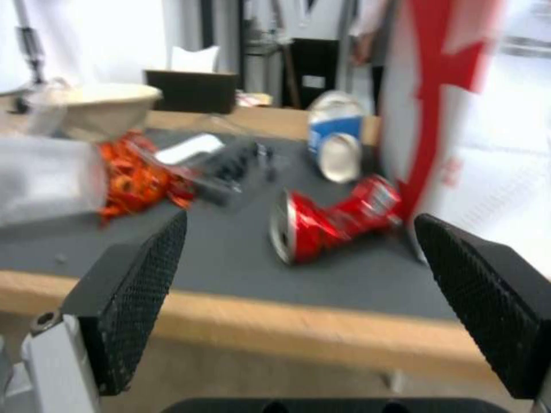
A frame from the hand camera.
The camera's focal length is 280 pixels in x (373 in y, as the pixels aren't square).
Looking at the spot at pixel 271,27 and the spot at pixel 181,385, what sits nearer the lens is the spot at pixel 181,385.
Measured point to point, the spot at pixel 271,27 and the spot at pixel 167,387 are 223.0 cm apart.
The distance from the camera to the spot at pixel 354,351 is 21.8 cm.
